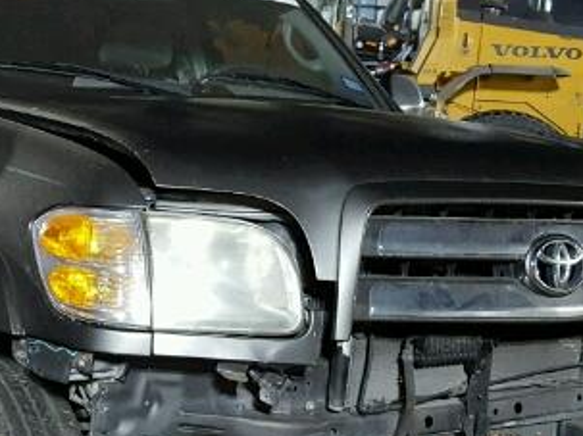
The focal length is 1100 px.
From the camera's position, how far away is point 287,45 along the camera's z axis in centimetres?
384

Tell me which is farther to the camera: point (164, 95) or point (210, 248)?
point (164, 95)

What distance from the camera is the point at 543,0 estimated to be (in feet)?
39.6

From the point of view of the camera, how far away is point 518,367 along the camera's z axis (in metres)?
2.81

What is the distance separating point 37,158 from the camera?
2.36 metres

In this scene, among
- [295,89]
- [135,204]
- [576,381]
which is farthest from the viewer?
[295,89]

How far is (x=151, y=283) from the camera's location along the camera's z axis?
2201mm

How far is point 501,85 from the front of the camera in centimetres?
1133

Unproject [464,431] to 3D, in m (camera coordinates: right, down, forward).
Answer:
(0.41, 0.51, 2.69)

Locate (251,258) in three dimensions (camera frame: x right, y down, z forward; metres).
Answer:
(-0.08, 0.08, 2.27)

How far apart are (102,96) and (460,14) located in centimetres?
864

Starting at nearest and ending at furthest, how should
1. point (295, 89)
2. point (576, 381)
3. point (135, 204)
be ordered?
point (135, 204) < point (576, 381) < point (295, 89)

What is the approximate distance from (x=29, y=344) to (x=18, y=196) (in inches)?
12.6

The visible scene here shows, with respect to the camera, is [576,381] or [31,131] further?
[576,381]

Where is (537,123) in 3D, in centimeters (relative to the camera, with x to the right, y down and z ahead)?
(242, -92, 1134)

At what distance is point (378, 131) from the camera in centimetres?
269

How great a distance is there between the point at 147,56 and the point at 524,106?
27.5ft

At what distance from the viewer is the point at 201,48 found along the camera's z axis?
3.64 m

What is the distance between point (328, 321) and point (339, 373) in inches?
7.1

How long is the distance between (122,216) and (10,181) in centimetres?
34

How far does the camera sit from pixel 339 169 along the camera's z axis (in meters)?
2.34

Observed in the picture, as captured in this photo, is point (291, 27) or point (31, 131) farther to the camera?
point (291, 27)

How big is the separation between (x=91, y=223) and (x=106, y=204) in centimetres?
6
